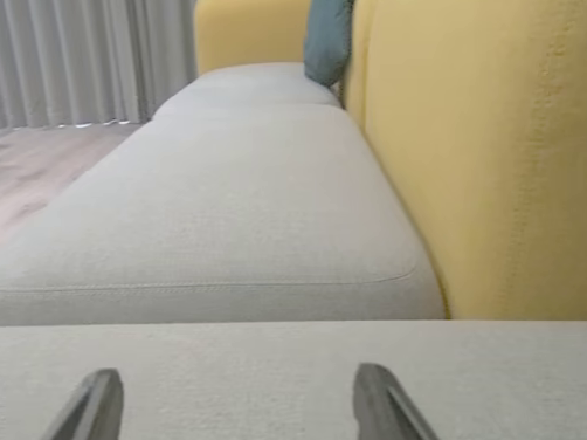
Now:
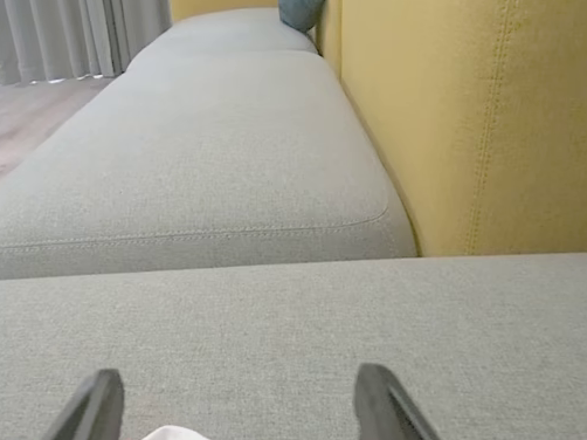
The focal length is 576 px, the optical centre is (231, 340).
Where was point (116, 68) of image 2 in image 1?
[142, 115]
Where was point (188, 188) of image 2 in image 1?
[213, 239]
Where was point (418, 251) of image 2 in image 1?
[446, 311]
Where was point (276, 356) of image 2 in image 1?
[307, 426]
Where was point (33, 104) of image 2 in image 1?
[59, 147]
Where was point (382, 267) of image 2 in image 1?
[417, 330]
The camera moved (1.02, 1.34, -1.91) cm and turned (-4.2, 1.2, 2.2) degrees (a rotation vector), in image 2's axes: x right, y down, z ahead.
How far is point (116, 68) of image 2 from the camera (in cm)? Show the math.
In image 1: (142, 115)
Lens distortion: small
With the camera's turn undone = (142, 115) rotated by (4.2, -1.2, -2.2) degrees = (117, 68)
Parallax in x = 117 - 116 = 1 px, too small to triangulate
Estimated depth ~ 354.5 cm
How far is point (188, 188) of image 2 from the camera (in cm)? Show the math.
In image 1: (213, 239)
Lens distortion: small
With the camera's turn undone = (213, 239) rotated by (4.2, -1.2, -2.2) degrees = (196, 196)
Parallax in x = 196 - 188 = 8 px, too small to triangulate
Estimated depth ~ 67.5 cm
